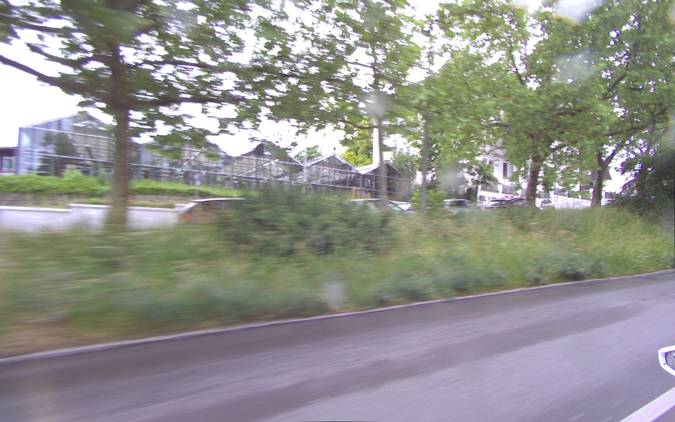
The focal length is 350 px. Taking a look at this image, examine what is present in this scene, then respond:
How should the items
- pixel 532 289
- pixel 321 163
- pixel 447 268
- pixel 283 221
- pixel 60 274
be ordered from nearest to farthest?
pixel 60 274, pixel 283 221, pixel 447 268, pixel 532 289, pixel 321 163

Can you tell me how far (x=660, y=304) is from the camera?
20.7 ft

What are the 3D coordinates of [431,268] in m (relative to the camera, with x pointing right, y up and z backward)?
(1.88, -1.08, -7.12)

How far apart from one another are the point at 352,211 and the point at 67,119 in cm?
2224

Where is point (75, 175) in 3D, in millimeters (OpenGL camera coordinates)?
(-15893, 2205, -20803)

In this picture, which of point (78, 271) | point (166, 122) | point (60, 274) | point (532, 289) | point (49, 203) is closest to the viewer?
point (60, 274)

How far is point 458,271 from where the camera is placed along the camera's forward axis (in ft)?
23.0

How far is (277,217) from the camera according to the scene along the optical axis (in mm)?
6867

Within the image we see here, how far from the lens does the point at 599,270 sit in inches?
381

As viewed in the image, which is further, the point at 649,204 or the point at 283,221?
the point at 649,204

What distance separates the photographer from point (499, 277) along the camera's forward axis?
7.60 metres

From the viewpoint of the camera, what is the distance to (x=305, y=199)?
22.0 feet

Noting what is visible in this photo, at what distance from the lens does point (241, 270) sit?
5.89 meters

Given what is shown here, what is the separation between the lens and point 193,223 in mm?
7741

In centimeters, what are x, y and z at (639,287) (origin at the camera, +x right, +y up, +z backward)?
(699, -165, -809)

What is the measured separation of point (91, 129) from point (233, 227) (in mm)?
21855

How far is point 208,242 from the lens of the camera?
686 centimetres

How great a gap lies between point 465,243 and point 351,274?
4.00 metres

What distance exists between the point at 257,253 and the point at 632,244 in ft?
44.0

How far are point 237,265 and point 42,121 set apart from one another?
886 inches

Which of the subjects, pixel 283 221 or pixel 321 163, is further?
pixel 321 163

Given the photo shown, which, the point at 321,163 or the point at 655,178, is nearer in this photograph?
the point at 655,178

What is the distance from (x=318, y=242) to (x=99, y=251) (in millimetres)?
3712
